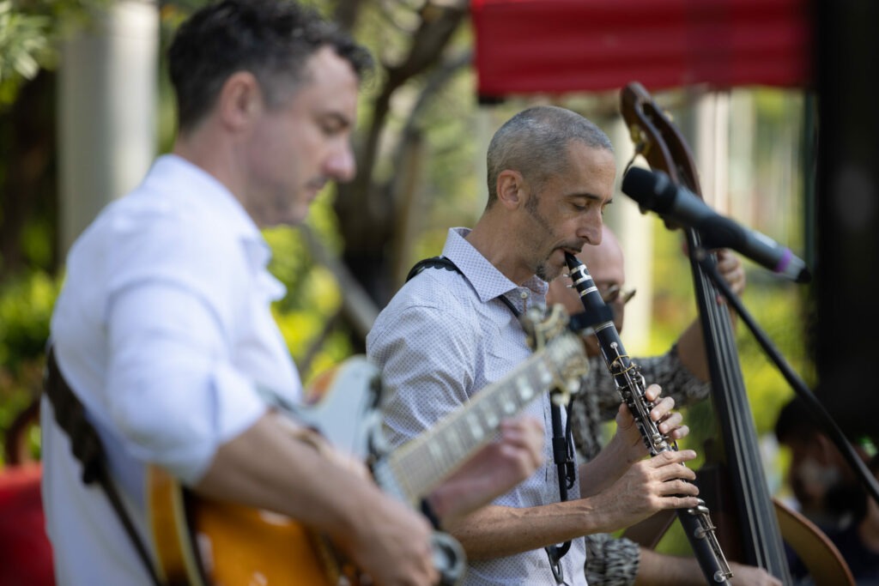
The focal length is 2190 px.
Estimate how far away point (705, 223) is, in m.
4.430
